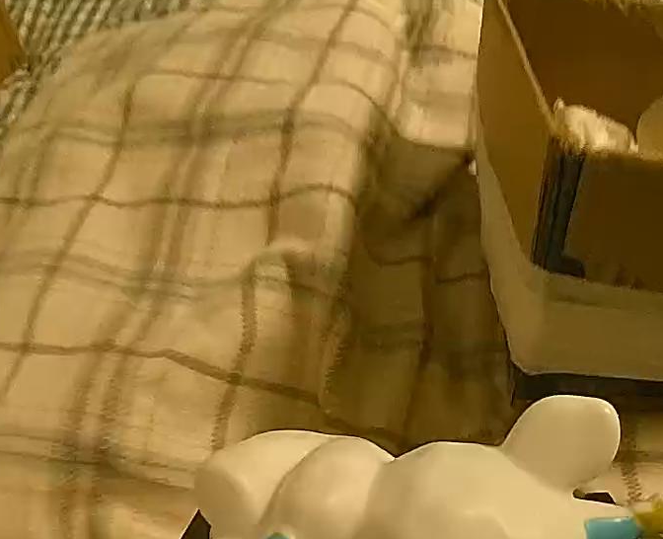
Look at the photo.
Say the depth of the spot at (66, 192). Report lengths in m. 0.300
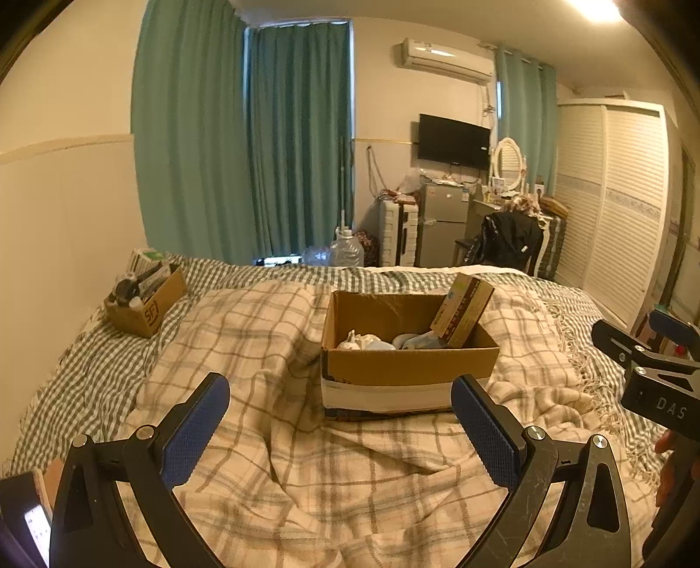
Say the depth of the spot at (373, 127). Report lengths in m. 2.026
